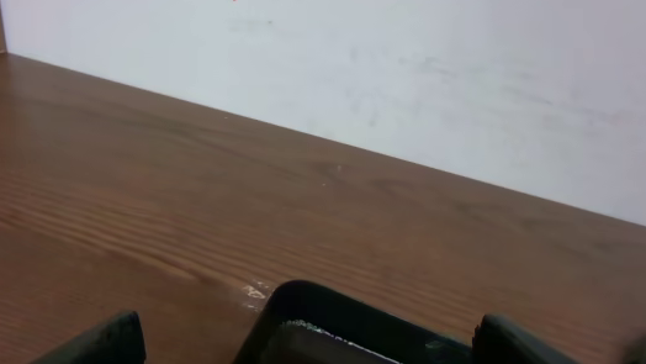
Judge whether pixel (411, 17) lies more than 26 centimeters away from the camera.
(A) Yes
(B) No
(A) Yes
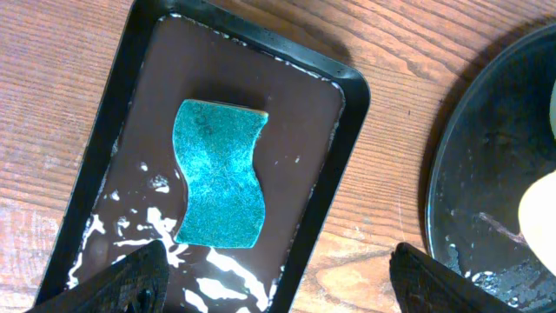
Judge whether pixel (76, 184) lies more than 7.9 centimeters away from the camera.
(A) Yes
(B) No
(A) Yes
